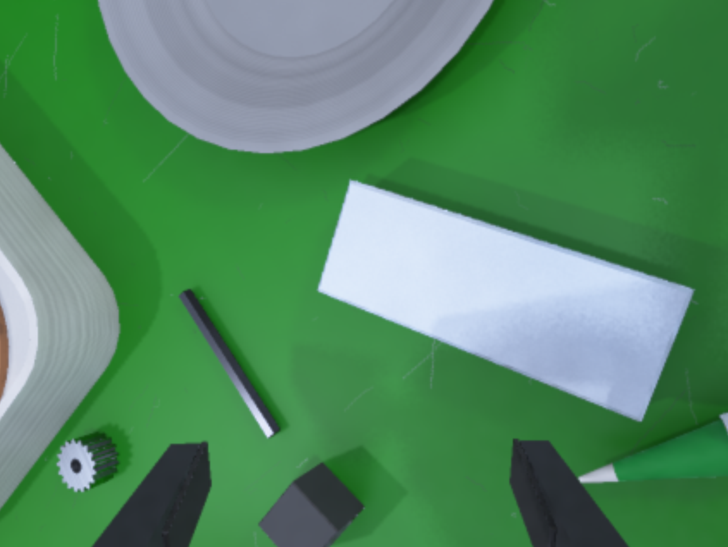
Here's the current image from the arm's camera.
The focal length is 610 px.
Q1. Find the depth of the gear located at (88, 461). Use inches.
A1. roughly 9.3 inches

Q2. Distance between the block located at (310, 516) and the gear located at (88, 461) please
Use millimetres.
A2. roughly 103 millimetres

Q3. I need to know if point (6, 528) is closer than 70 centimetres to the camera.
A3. yes

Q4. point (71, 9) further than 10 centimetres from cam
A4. yes

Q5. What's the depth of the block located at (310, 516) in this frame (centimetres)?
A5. roughly 18.7 centimetres

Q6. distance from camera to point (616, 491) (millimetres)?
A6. roughly 170 millimetres

